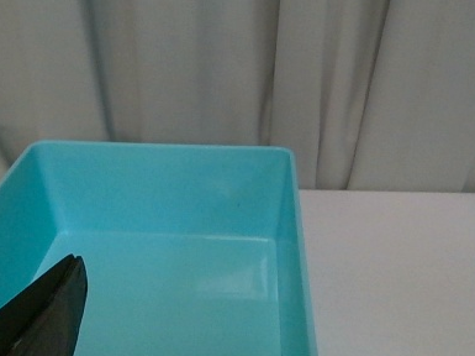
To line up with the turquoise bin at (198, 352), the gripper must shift left.
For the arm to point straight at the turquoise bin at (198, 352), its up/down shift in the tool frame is 250mm down.
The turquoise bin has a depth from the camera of 377mm.
